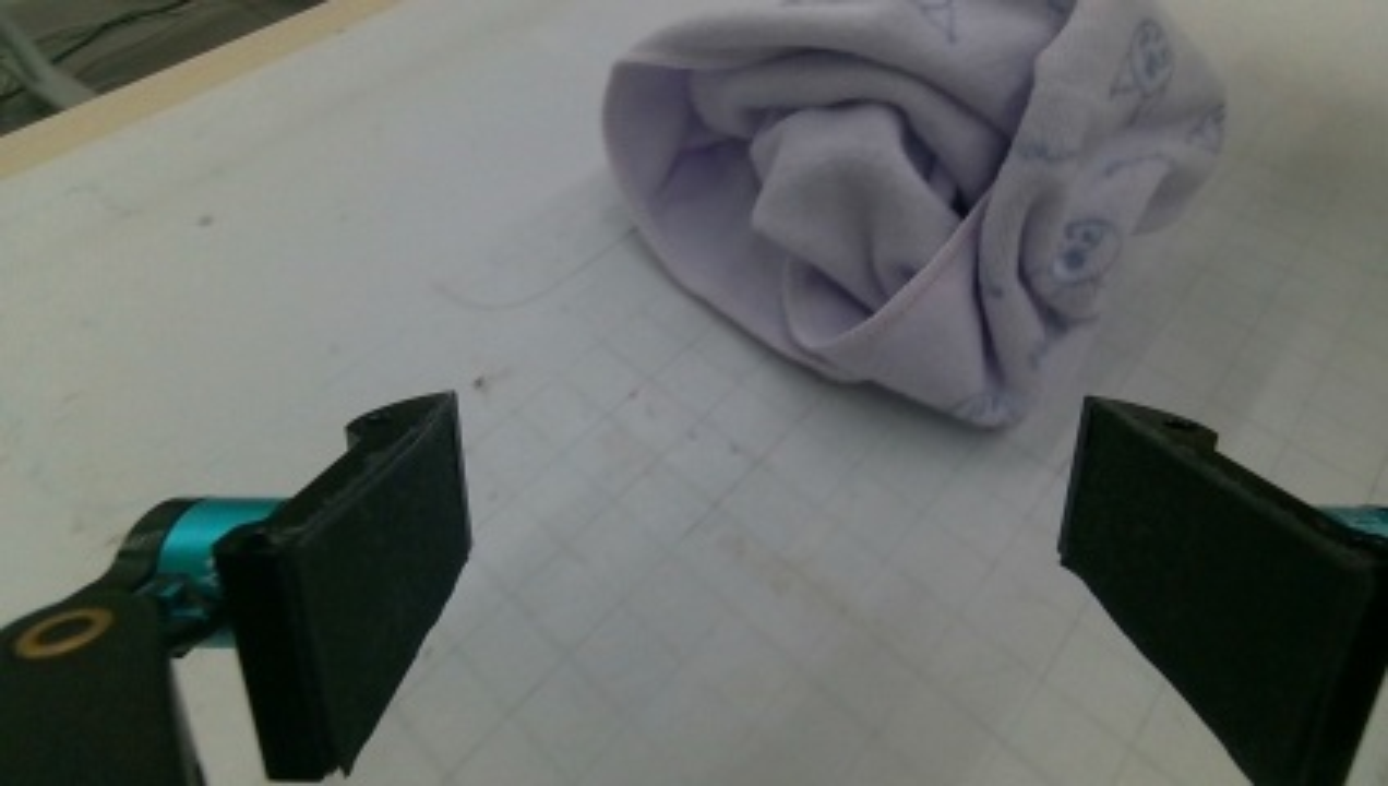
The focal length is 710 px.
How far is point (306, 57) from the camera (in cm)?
36.5
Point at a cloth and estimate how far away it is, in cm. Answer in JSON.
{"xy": [898, 162], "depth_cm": 20.1}
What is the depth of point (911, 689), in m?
0.18
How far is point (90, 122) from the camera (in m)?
0.34
